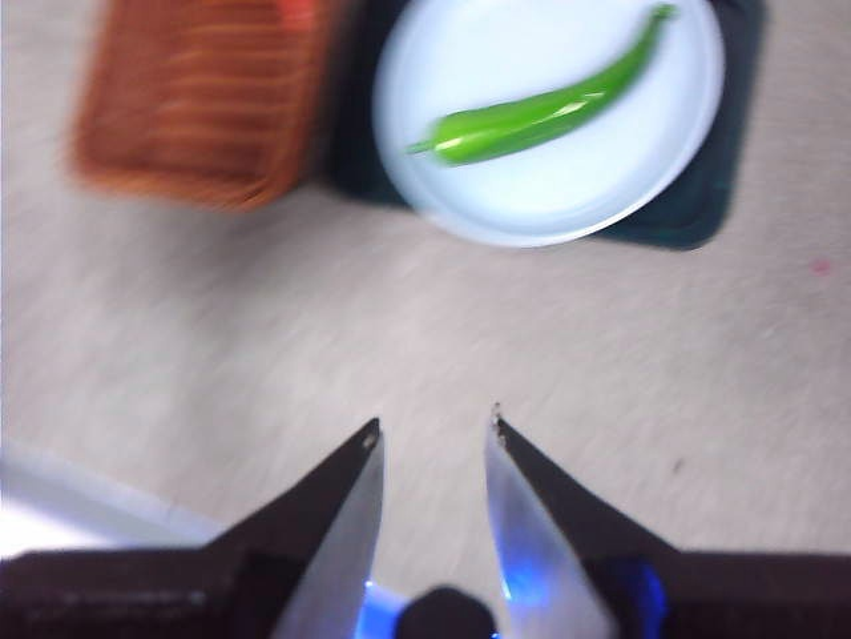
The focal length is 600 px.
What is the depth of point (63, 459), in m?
0.480
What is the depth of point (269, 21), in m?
0.468
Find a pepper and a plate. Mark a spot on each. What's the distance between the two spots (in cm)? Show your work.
Pepper: pixel (500, 129), depth ≈ 36.9 cm
Plate: pixel (454, 56), depth ≈ 41.5 cm
Offset in the image plane ≈ 7.0 cm
Depth offset = 41.5 − 36.9 = 4.6 cm
Distance = √(offset in the image plane² + depth offset²) = √(7.0² + 4.6²) = 8.4 cm
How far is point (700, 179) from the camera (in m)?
0.353
